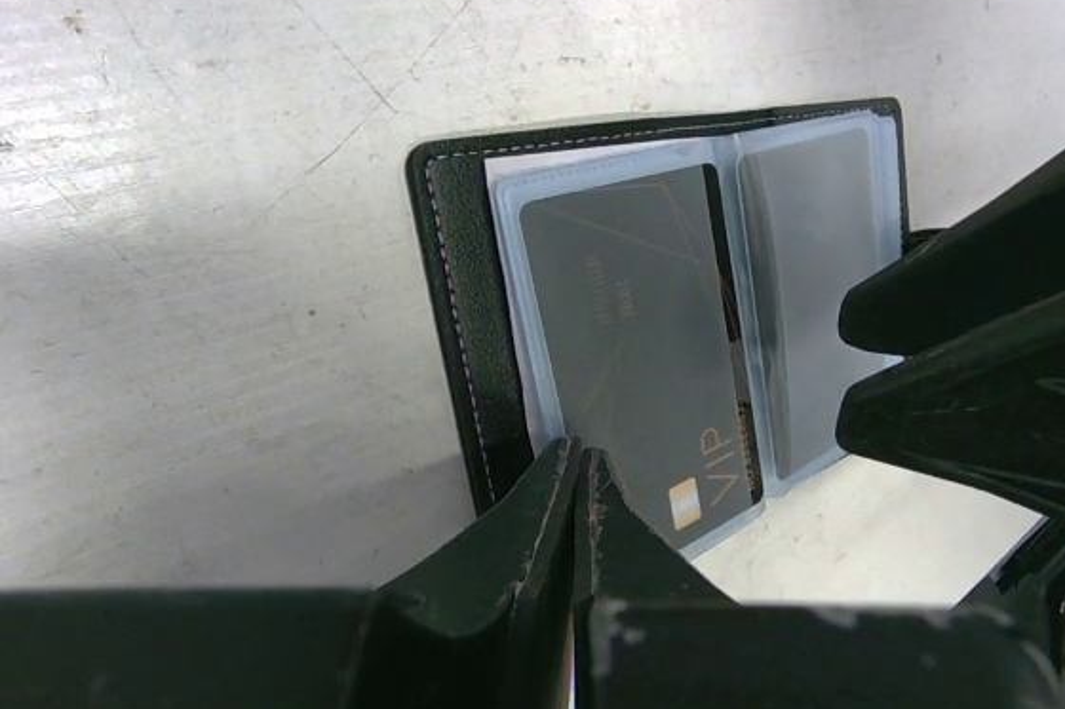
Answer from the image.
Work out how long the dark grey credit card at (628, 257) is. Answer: I'd put the dark grey credit card at (628, 257) at 8.4cm.
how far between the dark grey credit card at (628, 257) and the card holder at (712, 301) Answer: 2.7cm or so.
